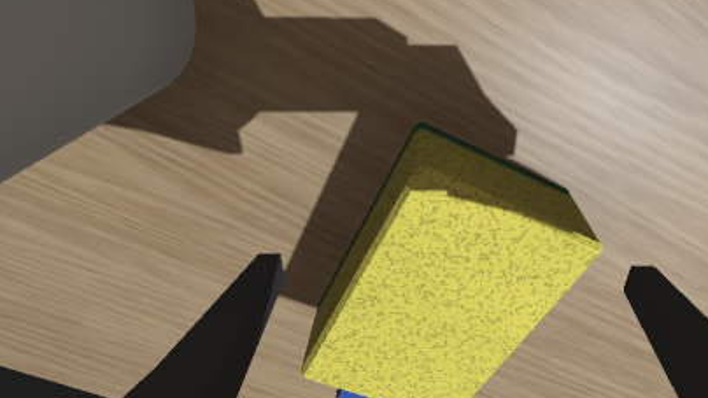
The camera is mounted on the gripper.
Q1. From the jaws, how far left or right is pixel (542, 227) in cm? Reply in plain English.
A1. Lining my fingers up with pixel (542, 227) takes a sideways move of 3.1 cm to the right.

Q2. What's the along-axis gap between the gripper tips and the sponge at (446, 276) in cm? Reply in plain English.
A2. The forward distance from the fingertips along the gripper's axis to the sponge at (446, 276) is 1.8 cm.

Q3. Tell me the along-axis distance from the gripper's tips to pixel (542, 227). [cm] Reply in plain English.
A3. The axial distance from the jaws to pixel (542, 227) is 1.8 cm.

